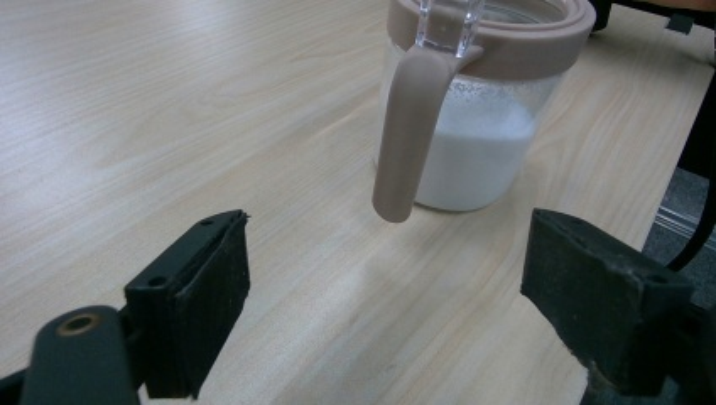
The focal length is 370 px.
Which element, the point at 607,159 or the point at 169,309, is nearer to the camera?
the point at 169,309

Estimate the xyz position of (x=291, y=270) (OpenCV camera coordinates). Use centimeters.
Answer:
(-3.0, 3.0, 16.3)

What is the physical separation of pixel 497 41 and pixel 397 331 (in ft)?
0.369

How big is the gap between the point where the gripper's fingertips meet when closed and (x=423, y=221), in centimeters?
7.7

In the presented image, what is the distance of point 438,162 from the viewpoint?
167mm

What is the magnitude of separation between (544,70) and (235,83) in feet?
0.679

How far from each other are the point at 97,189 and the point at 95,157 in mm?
27

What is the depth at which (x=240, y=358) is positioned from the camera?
0.447ft

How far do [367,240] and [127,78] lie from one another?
0.706ft

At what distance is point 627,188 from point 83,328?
25.6 cm

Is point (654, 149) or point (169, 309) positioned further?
point (654, 149)

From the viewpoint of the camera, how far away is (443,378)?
0.135 metres

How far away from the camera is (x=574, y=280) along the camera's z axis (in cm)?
7.8

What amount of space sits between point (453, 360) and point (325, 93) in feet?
0.634

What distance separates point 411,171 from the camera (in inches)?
5.36

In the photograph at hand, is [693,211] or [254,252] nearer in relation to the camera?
[254,252]

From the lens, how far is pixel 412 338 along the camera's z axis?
14.5 cm

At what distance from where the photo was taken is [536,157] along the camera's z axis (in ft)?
0.746

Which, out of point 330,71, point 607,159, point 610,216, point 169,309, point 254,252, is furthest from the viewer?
point 330,71

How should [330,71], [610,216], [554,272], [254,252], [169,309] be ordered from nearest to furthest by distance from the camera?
[169,309] → [554,272] → [254,252] → [610,216] → [330,71]

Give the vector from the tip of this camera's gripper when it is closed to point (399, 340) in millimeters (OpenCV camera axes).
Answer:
(7, 47, 31)

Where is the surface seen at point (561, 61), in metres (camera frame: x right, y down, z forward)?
(0.074, -0.051, 0.132)

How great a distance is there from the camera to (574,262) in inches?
3.05

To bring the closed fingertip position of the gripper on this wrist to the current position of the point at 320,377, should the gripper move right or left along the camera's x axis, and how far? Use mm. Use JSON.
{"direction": "left", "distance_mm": 23}

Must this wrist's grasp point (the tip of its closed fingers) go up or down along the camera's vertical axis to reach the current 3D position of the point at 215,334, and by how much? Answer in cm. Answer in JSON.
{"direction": "down", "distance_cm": 2.1}

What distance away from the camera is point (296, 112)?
0.243 m

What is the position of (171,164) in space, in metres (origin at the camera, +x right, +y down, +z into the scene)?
(-0.104, -0.021, 0.202)
